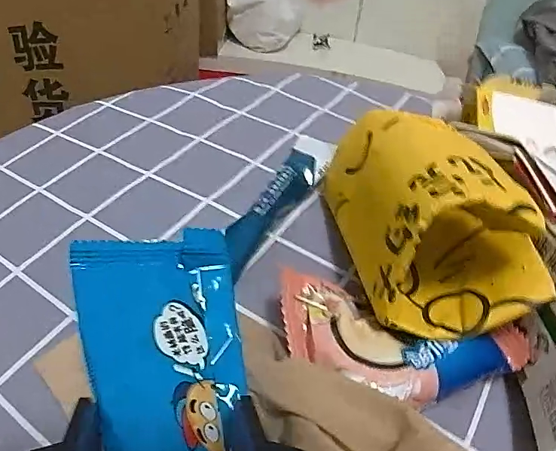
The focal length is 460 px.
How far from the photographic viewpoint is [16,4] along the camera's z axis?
65.8 cm

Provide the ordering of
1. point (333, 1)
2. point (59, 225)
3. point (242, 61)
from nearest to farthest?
point (59, 225) → point (242, 61) → point (333, 1)

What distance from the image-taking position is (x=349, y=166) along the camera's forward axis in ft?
0.587

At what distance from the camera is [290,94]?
0.283 m

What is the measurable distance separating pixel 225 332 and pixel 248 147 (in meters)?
0.123

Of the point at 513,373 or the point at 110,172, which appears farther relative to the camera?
the point at 110,172

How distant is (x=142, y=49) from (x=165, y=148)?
0.600 metres

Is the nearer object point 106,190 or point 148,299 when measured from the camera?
point 148,299

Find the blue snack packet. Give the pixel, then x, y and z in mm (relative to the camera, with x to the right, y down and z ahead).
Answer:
(163, 381), at (-30, 41, 116)

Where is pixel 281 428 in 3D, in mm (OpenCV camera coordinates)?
(3, 53, 115)

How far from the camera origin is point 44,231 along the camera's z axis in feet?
0.558

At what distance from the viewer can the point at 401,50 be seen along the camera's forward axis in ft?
4.451

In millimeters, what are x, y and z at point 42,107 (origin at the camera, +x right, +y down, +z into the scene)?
(-445, -248, 810)

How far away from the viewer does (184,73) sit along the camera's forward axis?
926 mm

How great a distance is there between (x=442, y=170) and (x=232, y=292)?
74 millimetres

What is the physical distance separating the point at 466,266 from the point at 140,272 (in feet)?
0.343

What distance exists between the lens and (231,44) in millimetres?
1175

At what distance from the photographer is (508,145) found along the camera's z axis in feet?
0.537

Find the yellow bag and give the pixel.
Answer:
(435, 230)
